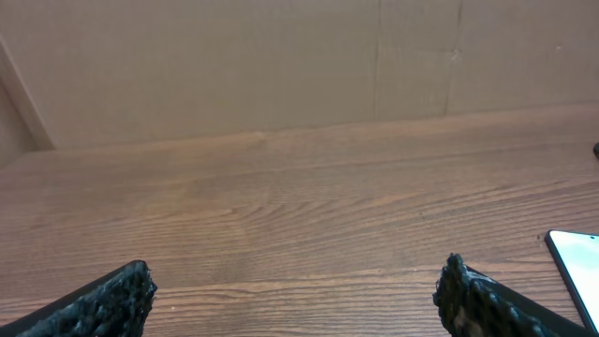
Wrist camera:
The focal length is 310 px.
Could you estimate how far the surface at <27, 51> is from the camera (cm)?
Roughly 51.2cm.

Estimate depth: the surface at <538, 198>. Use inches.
Roughly 14.3in.

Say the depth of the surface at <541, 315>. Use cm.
Roughly 6.1cm.

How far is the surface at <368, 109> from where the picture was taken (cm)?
Roughly 59.3cm.

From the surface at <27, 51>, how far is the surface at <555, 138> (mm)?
Roughly 890mm.

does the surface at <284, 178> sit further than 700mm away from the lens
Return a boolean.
False

